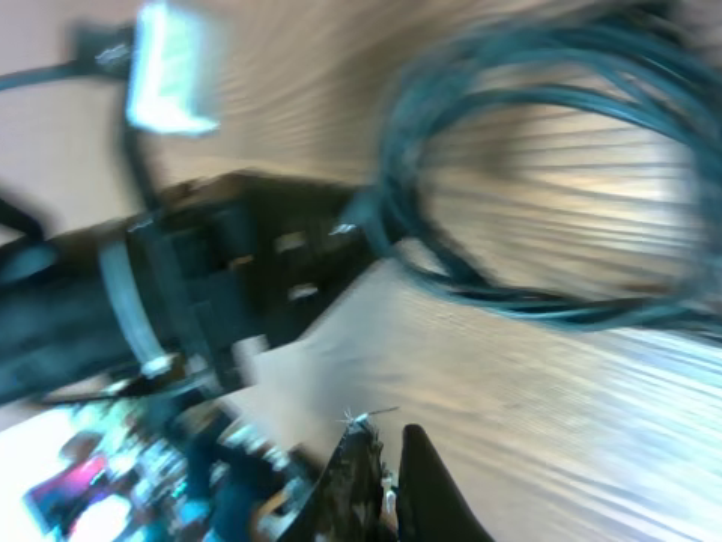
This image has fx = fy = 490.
* **closer one (the spot at pixel x=566, y=420, the spot at pixel x=640, y=259):** The spot at pixel x=640, y=259
* **the spot at pixel x=184, y=214 camera depth:** 178 millimeters
* **point-to-point distance the spot at pixel x=161, y=219–the spot at pixel x=283, y=191:** 45 millimeters
* **depth of the spot at pixel x=634, y=175:** 186 millimeters
* **spatial distance the spot at pixel x=173, y=82 to the spot at pixel x=184, y=214:** 45 millimeters
* **the spot at pixel x=161, y=219 distance from viewpoint:** 180 millimeters
* **measured depth of the spot at pixel x=283, y=191:** 192 millimeters
